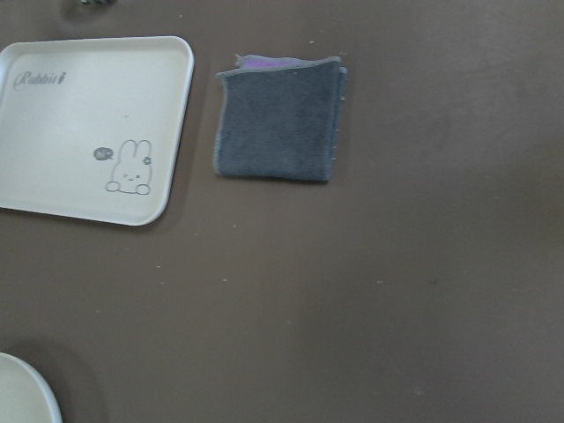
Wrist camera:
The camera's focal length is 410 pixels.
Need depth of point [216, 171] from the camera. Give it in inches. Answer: ~16.8 inches.
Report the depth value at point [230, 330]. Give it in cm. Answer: ~40.2 centimetres.
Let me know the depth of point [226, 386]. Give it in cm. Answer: ~39.4 centimetres.
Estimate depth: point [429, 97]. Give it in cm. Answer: ~38.4 centimetres.
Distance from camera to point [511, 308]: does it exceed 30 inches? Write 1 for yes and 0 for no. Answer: 0
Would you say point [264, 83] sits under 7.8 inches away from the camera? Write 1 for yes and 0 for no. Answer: 0
